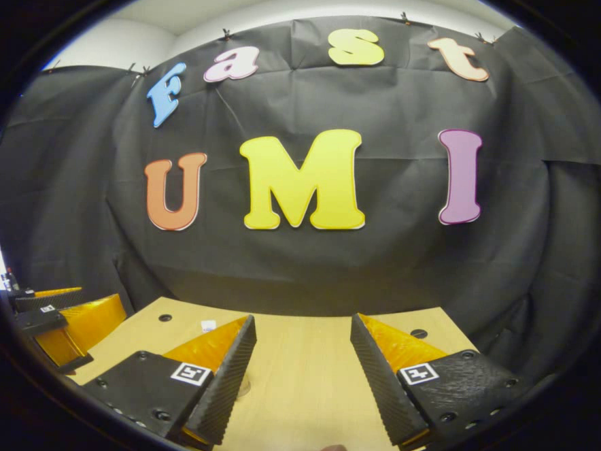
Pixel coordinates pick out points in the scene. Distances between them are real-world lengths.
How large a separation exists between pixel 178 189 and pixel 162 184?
0.090m

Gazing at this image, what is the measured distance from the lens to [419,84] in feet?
1.599

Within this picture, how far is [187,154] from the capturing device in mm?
665

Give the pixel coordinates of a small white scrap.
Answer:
[209,326]

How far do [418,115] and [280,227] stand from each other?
0.580m

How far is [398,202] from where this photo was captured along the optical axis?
0.552m

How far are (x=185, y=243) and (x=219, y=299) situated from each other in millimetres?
266

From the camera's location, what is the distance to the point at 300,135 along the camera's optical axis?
1.910 ft

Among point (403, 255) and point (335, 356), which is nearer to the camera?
point (335, 356)

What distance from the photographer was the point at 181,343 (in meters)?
0.497

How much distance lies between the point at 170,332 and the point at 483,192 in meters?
1.111

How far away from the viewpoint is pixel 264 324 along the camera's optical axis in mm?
654

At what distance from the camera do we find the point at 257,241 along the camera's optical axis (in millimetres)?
655

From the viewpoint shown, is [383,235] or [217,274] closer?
[383,235]

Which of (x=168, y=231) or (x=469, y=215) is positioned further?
(x=168, y=231)

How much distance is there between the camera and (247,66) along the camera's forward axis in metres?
0.588

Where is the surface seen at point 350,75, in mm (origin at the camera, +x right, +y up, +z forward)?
(160, 559, 535)

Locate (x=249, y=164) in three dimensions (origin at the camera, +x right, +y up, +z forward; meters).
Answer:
(-0.157, 0.210, 0.624)
